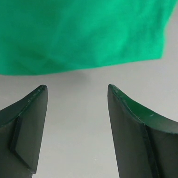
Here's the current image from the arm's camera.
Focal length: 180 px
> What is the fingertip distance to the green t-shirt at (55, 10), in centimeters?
6.5 centimeters.
